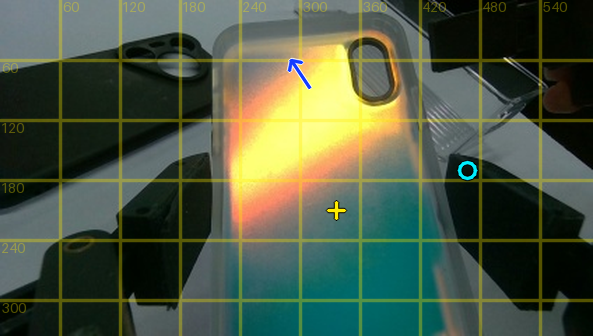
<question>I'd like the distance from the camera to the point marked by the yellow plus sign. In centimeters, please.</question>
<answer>8.2 cm</answer>
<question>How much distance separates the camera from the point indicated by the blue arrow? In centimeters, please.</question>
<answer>9.7 cm</answer>
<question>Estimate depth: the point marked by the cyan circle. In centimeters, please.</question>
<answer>8.7 cm</answer>
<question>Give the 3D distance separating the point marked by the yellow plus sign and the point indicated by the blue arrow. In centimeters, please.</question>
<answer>5.0 cm</answer>
